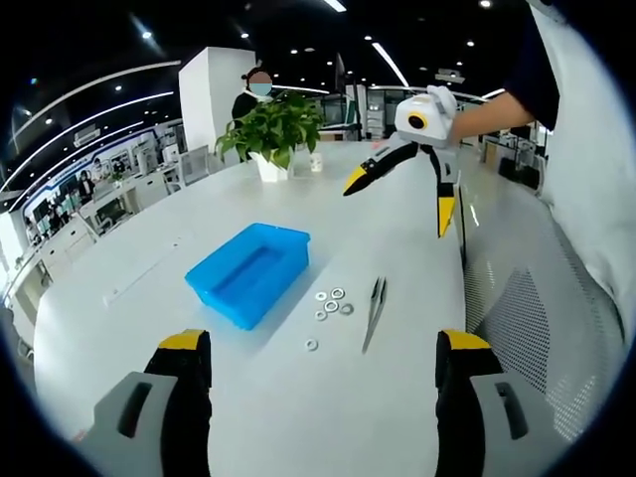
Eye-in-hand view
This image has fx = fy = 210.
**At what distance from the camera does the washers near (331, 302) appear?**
Estimated at 270 mm.

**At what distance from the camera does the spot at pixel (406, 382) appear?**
Estimated at 165 mm.

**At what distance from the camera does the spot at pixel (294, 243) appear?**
Estimated at 340 mm.

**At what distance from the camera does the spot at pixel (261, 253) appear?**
Estimated at 372 mm.

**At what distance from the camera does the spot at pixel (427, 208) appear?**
Estimated at 491 mm.

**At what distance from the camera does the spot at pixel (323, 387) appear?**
Estimated at 173 mm.

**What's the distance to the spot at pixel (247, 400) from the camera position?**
That's 157 mm.

